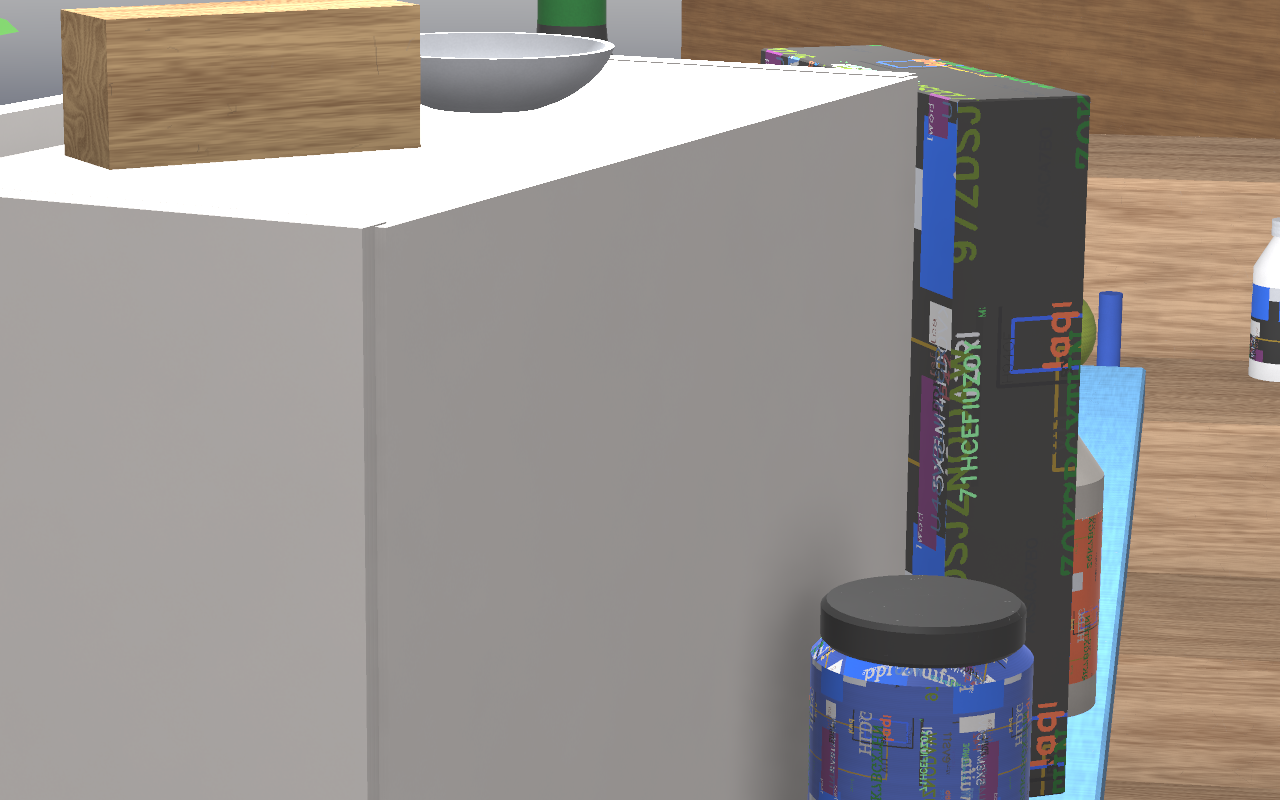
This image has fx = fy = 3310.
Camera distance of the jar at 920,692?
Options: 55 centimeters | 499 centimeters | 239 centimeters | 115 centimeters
115 centimeters
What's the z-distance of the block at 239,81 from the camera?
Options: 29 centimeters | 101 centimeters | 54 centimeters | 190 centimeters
101 centimeters
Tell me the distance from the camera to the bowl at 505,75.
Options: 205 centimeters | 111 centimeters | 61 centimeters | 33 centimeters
111 centimeters
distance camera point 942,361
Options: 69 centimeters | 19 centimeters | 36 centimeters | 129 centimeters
129 centimeters
